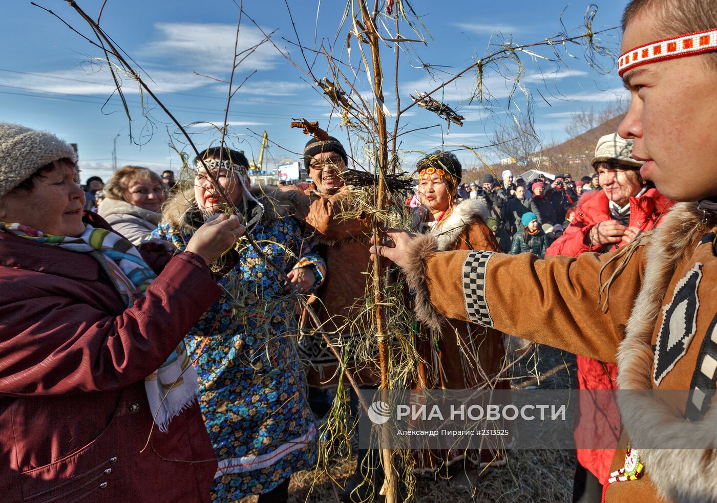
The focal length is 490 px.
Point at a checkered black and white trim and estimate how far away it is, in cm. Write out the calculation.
Pixel: (476, 287)
Endpoints: (475, 250), (478, 323)
Size in the image = √((478 − 475)² + (323 − 250)²) = 73 px
Actual size ≈ 19.0 cm
Depth = focal length × actual size ÷ size in the image = 490 × 19.0 ÷ 73 = 127.5 cm
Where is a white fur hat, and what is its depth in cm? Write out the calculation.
Pixel: (615, 150)
Endpoints: (596, 146), (644, 162)
Size in the image = √((644 − 596)² + (162 − 146)²) = 51 px
Actual size ≈ 19.3 cm
Depth = focal length × actual size ÷ size in the image = 490 × 19.3 ÷ 51 = 185.4 cm
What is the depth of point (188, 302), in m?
1.211
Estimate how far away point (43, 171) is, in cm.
117.7
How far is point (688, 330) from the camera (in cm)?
89.3
